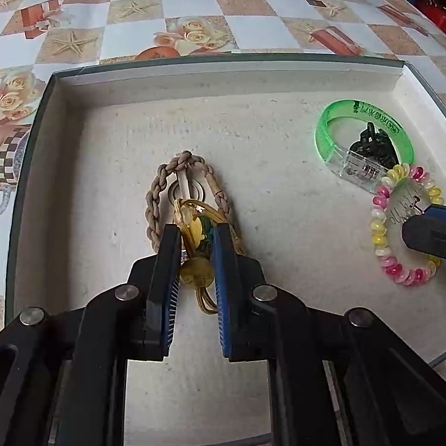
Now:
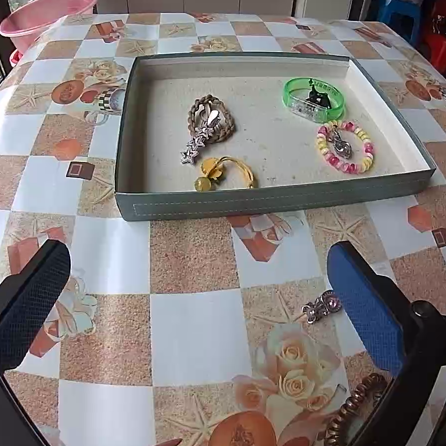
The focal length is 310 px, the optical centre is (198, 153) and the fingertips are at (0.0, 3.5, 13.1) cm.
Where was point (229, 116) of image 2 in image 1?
[224, 196]
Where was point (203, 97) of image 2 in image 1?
[174, 158]
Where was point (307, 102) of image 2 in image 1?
[360, 155]
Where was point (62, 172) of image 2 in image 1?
out of view
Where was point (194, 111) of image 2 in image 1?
[159, 193]
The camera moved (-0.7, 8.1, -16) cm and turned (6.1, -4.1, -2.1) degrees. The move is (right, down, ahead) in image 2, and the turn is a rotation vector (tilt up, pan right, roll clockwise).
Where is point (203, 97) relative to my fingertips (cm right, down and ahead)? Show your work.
Match in image 1: (174, 158)
Lens distortion: small
Corrected for the turn = (174, 158) rotated by (-6.1, 4.1, 2.1) degrees = (195, 191)
Disparity in y = 191 - 97 = 94 px
Pixels from centre = 191 - 153 = 38 px
Depth = (focal length × move down - pixels from centre × move ahead) / disparity = (310 × 8.1 - 38 × (-16)) / 94 = (2511 - (-608)) / 94 = 3119 / 94 = 33.2 cm
Right of the camera = (x - centre x) × depth / focal length = (203 - 198) × 33.2 / 310 = 0.5 cm
Down from the camera = (y - centre y) × depth / focal length = (97 - 153) × 33.2 / 310 = -6.0 cm
From the fingertips = (right, down, depth) - fingertips = (0.5, -6.0, 33.2) - (0.0, 3.5, 13.1) = (0.5, -9.5, 20.1) cm
Is that point where the fingertips would close? no
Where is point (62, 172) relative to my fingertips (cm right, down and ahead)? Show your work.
Match in image 1: out of view, so can't triangulate
Depth ≈ 26.8 cm
Right of the camera ≈ -12.6 cm
Down from the camera ≈ 1.8 cm
From the fingertips = (right, down, depth) - fingertips = (-12.6, 1.8, 26.8) - (0.0, 3.5, 13.1) = (-12.6, -1.7, 13.7) cm
Is that point where the fingertips would close? no
